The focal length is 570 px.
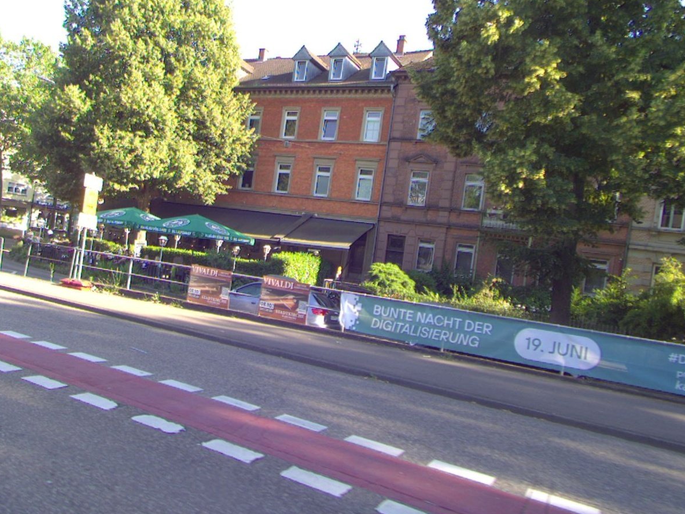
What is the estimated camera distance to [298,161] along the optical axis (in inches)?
1433

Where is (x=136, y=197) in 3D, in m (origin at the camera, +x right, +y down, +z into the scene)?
(-12.94, -3.62, 34.48)

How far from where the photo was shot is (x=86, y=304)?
1138 cm

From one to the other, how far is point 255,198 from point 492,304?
1793 centimetres

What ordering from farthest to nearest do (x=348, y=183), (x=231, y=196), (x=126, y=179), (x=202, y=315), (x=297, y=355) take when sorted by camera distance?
(x=231, y=196)
(x=348, y=183)
(x=126, y=179)
(x=202, y=315)
(x=297, y=355)

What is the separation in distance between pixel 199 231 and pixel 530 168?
14527 millimetres

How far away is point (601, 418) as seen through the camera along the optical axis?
774cm

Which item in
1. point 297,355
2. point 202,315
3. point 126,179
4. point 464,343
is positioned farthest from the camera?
point 126,179

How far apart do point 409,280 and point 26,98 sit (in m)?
32.3

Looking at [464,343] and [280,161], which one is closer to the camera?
[464,343]

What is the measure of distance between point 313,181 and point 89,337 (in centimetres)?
2844

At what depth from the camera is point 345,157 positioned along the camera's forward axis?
35223 mm

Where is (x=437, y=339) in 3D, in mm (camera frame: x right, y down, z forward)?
(1727, 1470, 10951)

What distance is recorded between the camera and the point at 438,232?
32.8 metres

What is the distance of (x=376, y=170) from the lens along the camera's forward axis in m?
34.4

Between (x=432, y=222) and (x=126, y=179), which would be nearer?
(x=126, y=179)

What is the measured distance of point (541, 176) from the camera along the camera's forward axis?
13080 mm

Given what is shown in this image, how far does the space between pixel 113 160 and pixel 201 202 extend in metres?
7.06

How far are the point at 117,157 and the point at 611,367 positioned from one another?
25371 mm

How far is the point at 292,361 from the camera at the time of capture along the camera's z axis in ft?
29.7

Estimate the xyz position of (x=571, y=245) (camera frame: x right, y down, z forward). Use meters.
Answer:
(6.71, -0.33, 18.06)

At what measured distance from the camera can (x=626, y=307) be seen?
80.0ft

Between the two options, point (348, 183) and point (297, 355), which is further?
point (348, 183)
